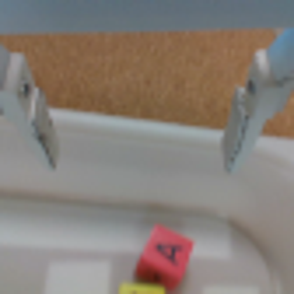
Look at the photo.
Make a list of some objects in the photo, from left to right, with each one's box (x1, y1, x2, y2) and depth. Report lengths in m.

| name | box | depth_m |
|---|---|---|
| white plastic bin | [0, 112, 294, 294] | 0.322 |
| red letter block | [136, 224, 192, 290] | 0.281 |

